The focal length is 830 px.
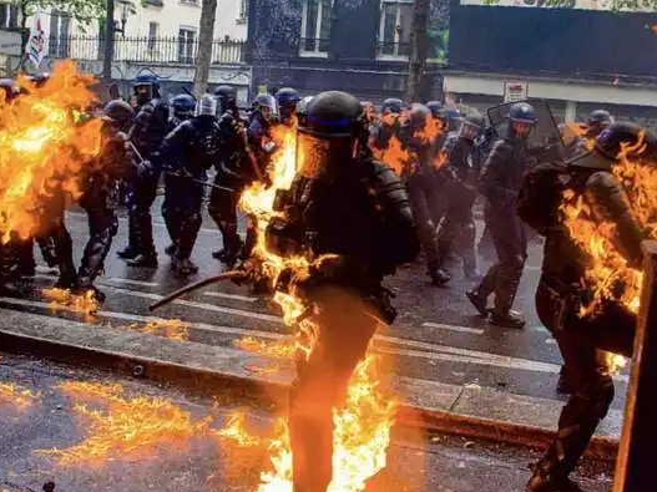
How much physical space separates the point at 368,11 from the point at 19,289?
22596mm

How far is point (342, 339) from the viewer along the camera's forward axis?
12.5ft

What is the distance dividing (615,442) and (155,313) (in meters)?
5.06

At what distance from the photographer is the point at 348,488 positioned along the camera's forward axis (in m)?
4.46

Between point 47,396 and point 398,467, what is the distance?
2.55m

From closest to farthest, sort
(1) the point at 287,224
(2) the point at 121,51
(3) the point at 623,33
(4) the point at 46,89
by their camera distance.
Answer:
1. (1) the point at 287,224
2. (4) the point at 46,89
3. (3) the point at 623,33
4. (2) the point at 121,51

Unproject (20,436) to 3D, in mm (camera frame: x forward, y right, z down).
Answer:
(5172, -1845, 1144)

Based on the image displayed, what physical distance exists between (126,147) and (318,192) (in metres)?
7.21

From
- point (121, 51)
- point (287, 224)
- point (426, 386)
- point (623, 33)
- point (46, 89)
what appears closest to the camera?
point (287, 224)

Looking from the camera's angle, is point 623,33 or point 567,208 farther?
point 623,33

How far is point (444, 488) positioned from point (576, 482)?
0.77 m

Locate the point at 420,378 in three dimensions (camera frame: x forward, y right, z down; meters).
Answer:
(6.71, 0.74, 1.06)

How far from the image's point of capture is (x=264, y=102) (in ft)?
37.7

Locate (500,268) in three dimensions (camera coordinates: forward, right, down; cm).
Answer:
(885, 184, 24)

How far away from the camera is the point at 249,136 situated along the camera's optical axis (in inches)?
441

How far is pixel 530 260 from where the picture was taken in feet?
43.6

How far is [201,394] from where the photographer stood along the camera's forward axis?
6.11 meters

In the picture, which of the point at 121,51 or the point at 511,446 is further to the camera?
the point at 121,51

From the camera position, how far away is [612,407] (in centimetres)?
610

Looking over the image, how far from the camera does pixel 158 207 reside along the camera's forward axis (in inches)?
685

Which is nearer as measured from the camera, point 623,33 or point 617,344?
point 617,344

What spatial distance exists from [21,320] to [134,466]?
3091mm

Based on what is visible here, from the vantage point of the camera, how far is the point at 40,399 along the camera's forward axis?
19.2 feet
